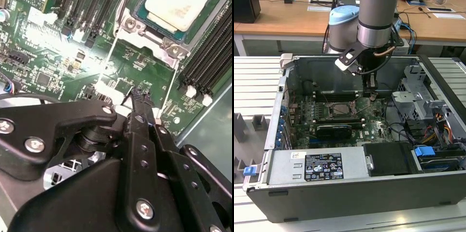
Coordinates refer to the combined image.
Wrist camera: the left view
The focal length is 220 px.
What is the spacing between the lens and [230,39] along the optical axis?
191 mm

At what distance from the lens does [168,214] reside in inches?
2.86

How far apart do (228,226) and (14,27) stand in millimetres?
208

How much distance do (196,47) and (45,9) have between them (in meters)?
0.132

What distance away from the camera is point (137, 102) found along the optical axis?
14.8cm

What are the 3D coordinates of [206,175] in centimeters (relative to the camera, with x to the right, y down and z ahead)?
(4.4, 2.9, 10.4)

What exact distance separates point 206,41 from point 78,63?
118mm

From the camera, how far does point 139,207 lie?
2.43 inches

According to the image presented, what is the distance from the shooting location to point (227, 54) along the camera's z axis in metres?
0.196

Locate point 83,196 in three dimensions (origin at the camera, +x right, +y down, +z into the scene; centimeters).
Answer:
(-1.0, 2.4, 6.4)

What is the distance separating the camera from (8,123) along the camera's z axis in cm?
7.3

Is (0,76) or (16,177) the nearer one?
(16,177)

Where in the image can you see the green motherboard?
[134,69]

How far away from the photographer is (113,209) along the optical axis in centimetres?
6.5

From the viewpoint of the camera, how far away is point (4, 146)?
0.064m

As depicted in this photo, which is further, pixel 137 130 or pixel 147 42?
pixel 147 42

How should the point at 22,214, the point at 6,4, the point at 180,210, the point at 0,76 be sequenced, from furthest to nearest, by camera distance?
the point at 0,76, the point at 6,4, the point at 180,210, the point at 22,214

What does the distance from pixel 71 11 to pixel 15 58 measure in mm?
70
